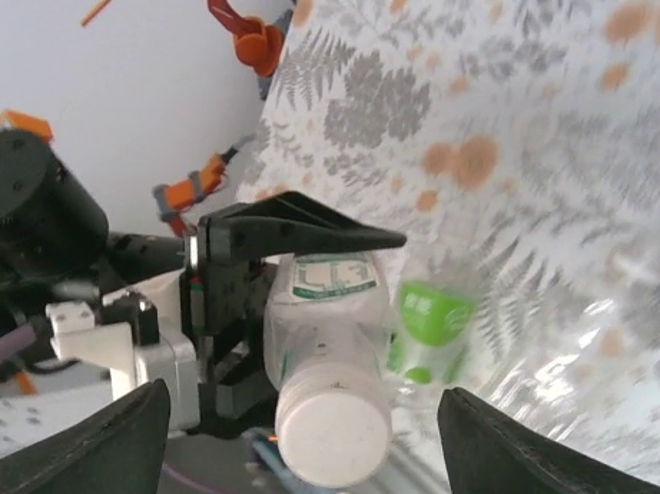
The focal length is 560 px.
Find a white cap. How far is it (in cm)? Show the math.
Location: (332, 430)
Endpoints: (278, 437), (391, 437)
Size in the image = 391 - 278 = 113 px
True size ≈ 3.8 cm
Depth = focal length · true size / size in the image = 560 · 3.8 / 113 = 18.8 cm
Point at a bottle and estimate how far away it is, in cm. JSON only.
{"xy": [327, 308], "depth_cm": 25.5}
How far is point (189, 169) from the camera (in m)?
0.799
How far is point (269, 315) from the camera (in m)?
0.264
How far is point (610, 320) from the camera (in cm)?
38.5
